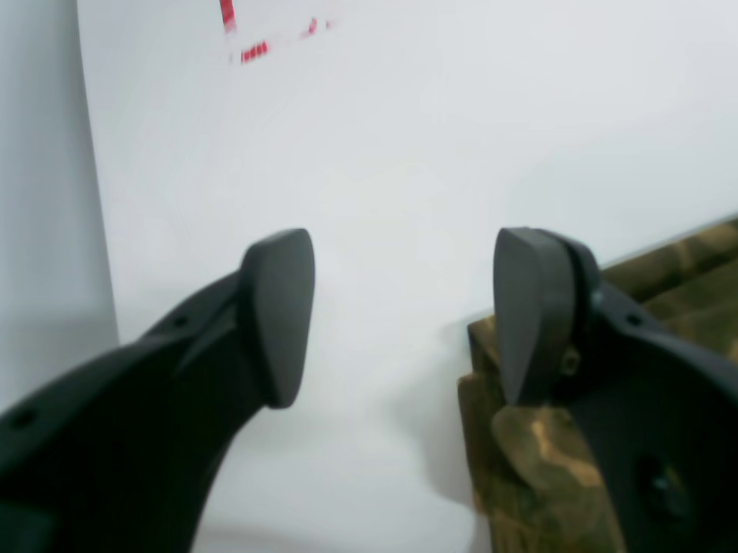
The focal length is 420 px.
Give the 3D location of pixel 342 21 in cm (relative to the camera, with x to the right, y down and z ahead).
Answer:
(-1.4, -14.4, 24.0)

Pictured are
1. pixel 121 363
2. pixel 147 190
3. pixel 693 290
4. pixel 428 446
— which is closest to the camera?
pixel 121 363

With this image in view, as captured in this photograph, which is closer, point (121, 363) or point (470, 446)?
point (121, 363)

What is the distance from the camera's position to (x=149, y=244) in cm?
32.3

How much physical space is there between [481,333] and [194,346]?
0.15 meters

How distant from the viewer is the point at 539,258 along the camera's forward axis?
0.260 ft

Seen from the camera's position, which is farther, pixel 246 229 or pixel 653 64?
pixel 246 229

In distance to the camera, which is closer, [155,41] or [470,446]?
[470,446]

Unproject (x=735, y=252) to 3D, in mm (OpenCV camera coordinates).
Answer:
(148, -10, 153)

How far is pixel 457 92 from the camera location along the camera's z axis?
21.4 centimetres

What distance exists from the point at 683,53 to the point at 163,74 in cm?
31.0

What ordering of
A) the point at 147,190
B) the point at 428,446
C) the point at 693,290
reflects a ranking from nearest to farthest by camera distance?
the point at 693,290 < the point at 428,446 < the point at 147,190

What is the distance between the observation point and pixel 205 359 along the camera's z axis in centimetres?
7.8

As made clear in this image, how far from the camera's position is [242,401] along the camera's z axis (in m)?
0.09

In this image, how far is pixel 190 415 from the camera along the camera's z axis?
0.08 m

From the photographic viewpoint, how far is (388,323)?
0.773 feet

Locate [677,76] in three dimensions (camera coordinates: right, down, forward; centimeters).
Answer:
(13.3, -8.7, 16.6)

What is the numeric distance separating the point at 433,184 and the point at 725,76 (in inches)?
5.31

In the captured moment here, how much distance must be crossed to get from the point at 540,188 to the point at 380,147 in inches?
3.62

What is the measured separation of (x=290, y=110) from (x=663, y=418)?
25.4cm

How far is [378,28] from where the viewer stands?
23.2 cm

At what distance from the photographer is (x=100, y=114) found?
33.6cm

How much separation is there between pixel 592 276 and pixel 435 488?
18.4 cm
